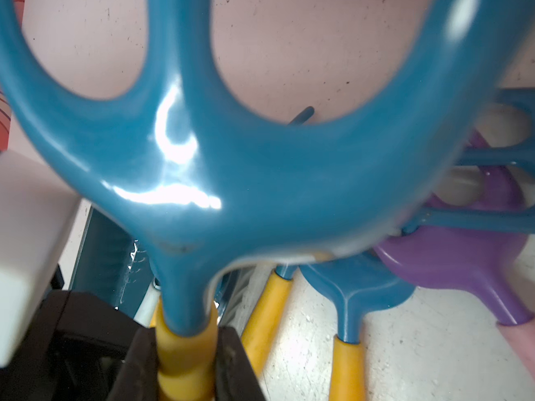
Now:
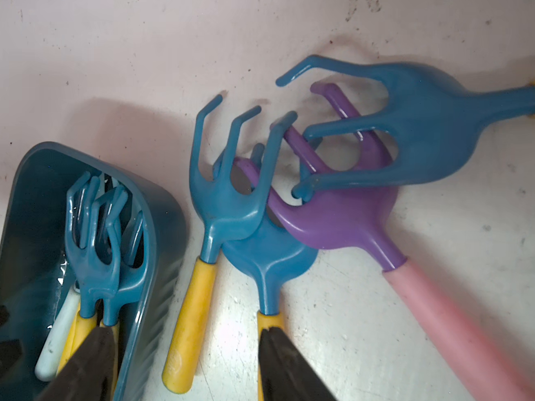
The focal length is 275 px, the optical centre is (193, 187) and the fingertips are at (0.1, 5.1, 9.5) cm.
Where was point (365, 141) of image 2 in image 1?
[492, 176]
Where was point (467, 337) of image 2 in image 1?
out of view
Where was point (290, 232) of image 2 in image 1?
[385, 263]
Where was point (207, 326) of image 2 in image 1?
[273, 339]
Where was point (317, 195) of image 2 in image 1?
[423, 229]
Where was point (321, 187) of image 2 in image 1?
[431, 223]
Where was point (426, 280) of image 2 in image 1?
out of view
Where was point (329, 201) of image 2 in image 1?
[439, 236]
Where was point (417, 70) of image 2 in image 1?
out of view
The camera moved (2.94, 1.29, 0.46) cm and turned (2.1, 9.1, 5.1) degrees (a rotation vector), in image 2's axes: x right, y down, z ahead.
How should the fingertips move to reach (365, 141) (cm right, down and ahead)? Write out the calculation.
In image 1: (492, 176)
Lens distortion: small
With the camera's turn undone = (492, 176) rotated by (-2.1, -9.1, -5.1) degrees = (408, 166)
Disparity in x = 408 − 365 = 43 px
Pixels from centre = 408 − 193 = 215 px
Depth = (focal length × move right − pixels from centre × move ahead) / disparity = (275 × 2.94 − 215 × 0.46) / 43 = (808.5 − 98.9) / 43 = 709.6 / 43 = 16.5 cm
Right of the camera ≈ 10.3 cm
Down from the camera ≈ -2.6 cm
From the fingertips = (right, down, depth) − fingertips = (10.3, -2.6, 16.5) − (0.1, 5.1, 9.5) = (10.2, -7.7, 7.0) cm
Between the fingers? no
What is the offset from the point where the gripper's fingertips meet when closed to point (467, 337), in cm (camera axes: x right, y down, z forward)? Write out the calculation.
In image 1: out of view, so can't triangulate
Estimated depth ≈ 13.8 cm
Right of the camera ≈ 13.8 cm
Down from the camera ≈ 7.1 cm
From the fingertips = (right, down, depth) − fingertips = (13.8, 7.1, 13.8) − (0.1, 5.1, 9.5) = (13.7, 2.0, 4.3) cm
Between the fingers? no
